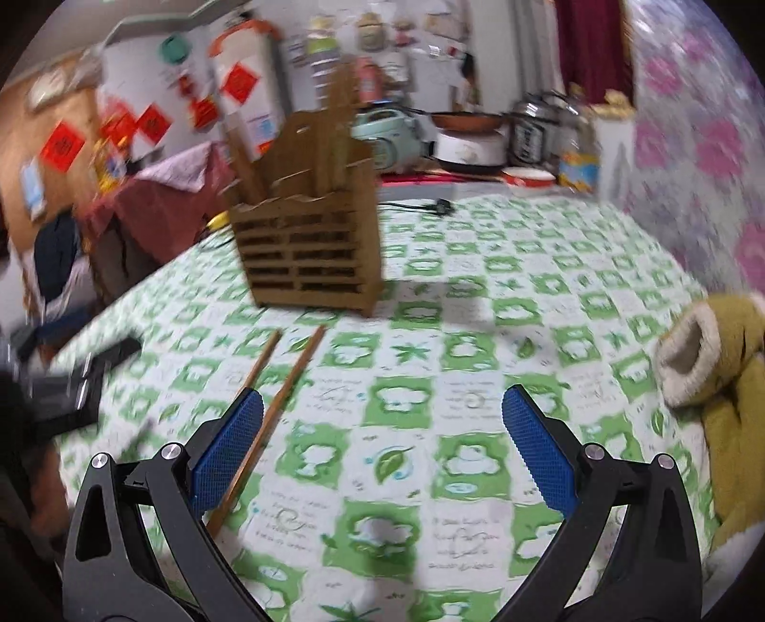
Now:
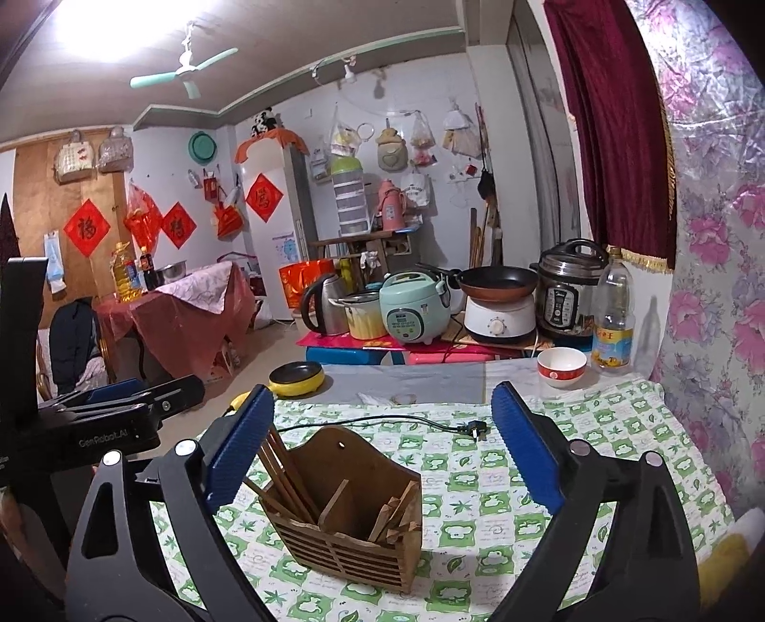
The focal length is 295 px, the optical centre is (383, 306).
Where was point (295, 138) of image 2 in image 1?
[271, 27]
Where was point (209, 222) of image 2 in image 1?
[184, 117]
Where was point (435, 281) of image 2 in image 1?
[407, 116]
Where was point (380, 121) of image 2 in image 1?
[360, 7]
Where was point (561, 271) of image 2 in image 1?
[529, 111]
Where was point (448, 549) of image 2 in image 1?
[414, 278]
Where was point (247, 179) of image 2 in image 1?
[222, 70]
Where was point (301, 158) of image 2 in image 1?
[278, 45]
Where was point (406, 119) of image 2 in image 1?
[387, 5]
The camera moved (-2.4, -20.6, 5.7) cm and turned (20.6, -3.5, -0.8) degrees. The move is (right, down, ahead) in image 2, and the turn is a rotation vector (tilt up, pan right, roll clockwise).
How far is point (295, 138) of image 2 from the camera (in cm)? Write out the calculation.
Same point in image 1: (271, 27)
Lens distortion: too large to triangulate
Estimated depth ≈ 224.6 cm
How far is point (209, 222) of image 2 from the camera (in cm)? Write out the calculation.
Same point in image 1: (184, 117)
Lens distortion: too large to triangulate
Estimated depth ≈ 254.5 cm
